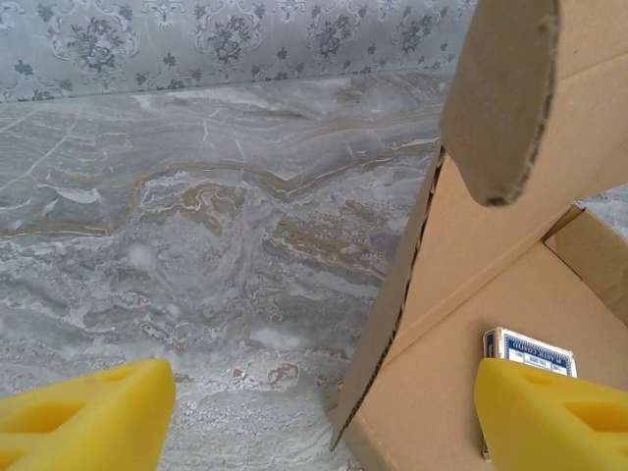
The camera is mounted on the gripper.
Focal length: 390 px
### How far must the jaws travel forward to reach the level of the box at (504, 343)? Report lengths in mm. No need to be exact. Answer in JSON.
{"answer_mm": 152}

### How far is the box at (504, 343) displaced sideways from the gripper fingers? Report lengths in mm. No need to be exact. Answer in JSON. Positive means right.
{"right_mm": 134}

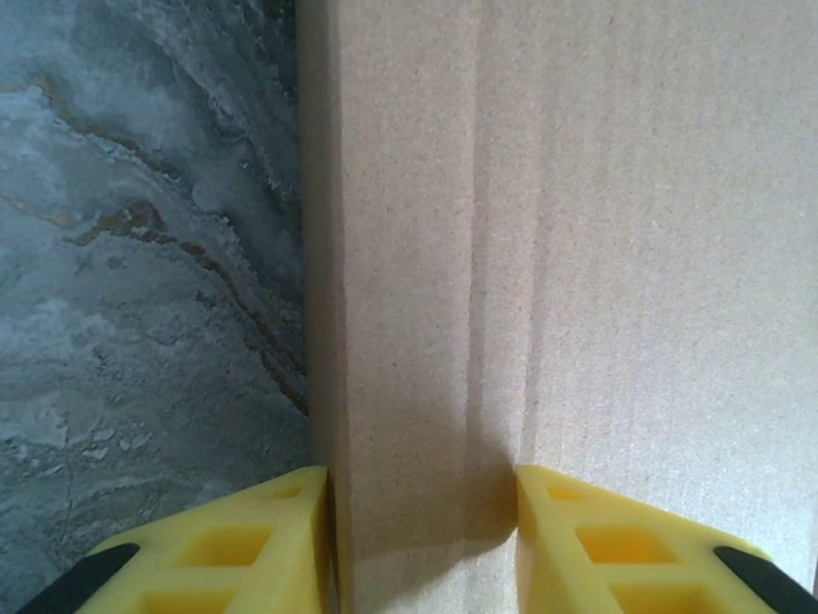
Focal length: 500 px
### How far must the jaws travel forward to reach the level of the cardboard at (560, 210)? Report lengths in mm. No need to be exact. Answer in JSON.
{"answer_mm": 19}

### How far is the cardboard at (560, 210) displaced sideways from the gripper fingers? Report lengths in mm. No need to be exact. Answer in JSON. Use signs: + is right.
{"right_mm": 24}

